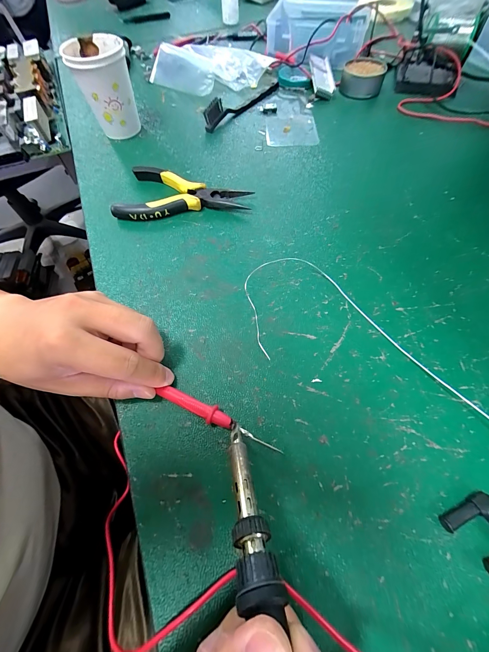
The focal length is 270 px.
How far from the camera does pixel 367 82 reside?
16.34 inches

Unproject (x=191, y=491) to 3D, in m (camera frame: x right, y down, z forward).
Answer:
(-0.036, 0.112, 0.184)

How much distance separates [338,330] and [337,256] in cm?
8.4

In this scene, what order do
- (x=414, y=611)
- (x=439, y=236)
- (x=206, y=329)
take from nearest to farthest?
(x=414, y=611), (x=206, y=329), (x=439, y=236)

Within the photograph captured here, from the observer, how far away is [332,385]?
0.704 ft

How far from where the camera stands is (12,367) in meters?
0.175

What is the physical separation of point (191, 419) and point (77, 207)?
5.422 ft

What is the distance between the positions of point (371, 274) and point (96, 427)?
1.328 feet

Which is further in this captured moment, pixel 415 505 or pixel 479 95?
pixel 479 95

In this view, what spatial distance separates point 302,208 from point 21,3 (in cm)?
229.0

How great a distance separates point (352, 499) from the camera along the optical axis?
17.9cm

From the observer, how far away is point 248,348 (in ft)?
0.760

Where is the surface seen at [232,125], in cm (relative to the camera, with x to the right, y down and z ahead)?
(-1.8, -30.1, 40.6)

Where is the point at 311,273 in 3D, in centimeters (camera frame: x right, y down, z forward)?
(6.6, -5.2, 26.7)

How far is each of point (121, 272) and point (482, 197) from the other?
410 mm

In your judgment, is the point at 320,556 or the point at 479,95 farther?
the point at 479,95

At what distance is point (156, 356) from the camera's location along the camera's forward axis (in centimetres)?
20.4

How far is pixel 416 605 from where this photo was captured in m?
0.154

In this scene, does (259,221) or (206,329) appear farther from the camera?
(259,221)

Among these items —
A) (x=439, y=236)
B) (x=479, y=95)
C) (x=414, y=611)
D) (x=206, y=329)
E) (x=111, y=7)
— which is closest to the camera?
(x=414, y=611)

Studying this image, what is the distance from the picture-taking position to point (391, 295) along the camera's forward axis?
0.251 meters

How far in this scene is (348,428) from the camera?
0.655 feet

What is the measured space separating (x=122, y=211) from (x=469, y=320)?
360 mm
